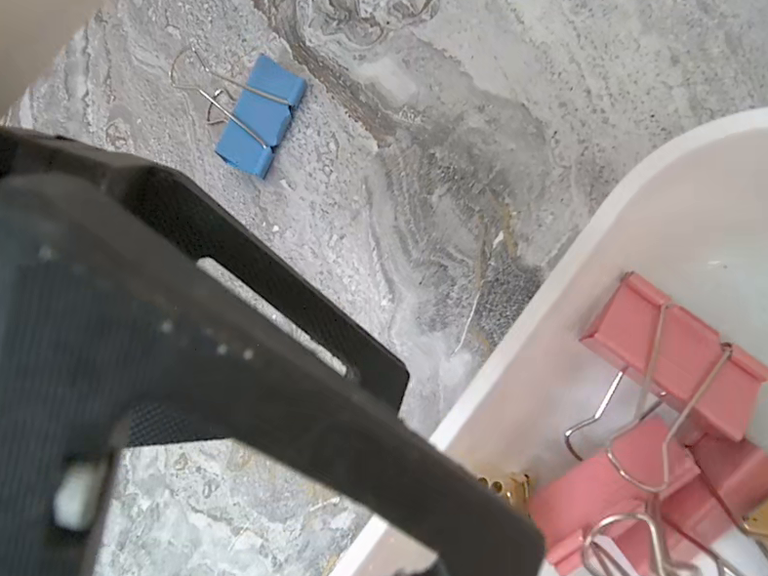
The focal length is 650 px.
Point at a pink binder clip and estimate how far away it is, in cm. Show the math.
Pixel: (649, 338)
Opposite edges: (656, 395), (706, 324)
Size in the image = √((706 - 656)² + (395 - 324)²) = 87 px
True size ≈ 2.8 cm
Distance from the camera = focal length × true size / size in the image = 650 × 2.8 / 87 = 20.9 cm
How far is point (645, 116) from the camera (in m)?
0.250
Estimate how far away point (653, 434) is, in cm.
20.0
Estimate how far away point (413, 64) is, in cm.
30.2
